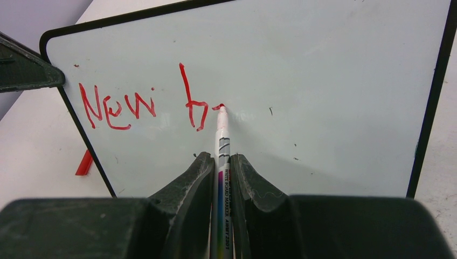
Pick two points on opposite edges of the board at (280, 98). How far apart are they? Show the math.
Actual size ≈ 30.3 cm
Edge pixels: (63, 98), (437, 98)
Size in the image = 437 − 63 = 374 px
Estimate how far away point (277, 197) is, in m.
0.076
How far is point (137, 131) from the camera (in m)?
0.221
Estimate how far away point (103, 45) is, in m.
0.186
